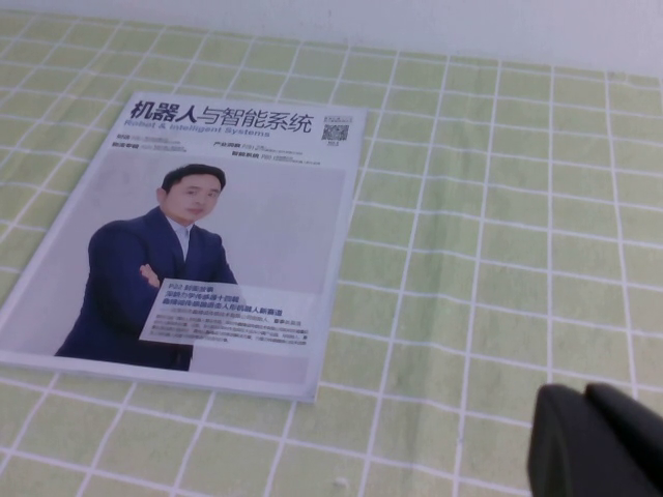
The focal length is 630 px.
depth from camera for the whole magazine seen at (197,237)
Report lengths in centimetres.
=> Approx. 45 centimetres.
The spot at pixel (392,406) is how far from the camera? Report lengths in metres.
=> Approx. 0.36 metres.
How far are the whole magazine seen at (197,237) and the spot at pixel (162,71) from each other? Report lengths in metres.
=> Approx. 0.22 metres.
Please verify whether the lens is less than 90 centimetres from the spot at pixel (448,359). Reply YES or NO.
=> YES.
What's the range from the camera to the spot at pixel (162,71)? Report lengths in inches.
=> Approx. 23 inches.
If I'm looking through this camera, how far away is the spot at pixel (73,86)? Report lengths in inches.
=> Approx. 23 inches.
